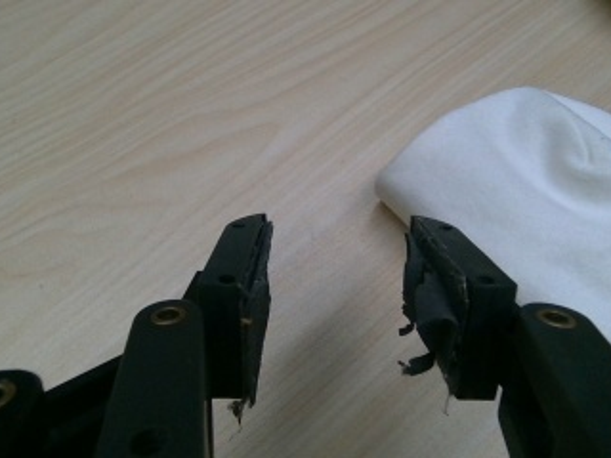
With the spot at pixel x=252, y=254 set to zero depth, the spot at pixel x=272, y=186 sits at three inches.
The spot at pixel x=451, y=191 appears at a camera distance of five inches.
The spot at pixel x=466, y=437 lies at a distance from the spot at pixel x=29, y=186 of about seven inches.
In this image, the depth of the spot at pixel x=466, y=437 is roughly five inches.
The distance from the camera to the spot at pixel x=245, y=83 is seven inches.
The spot at pixel x=176, y=205 has a depth from the camera of six inches.
The camera's distance to the spot at pixel x=29, y=186 comes out to six inches.
A straight line from the spot at pixel x=272, y=186 to the spot at pixel x=252, y=254 would be three inches long.
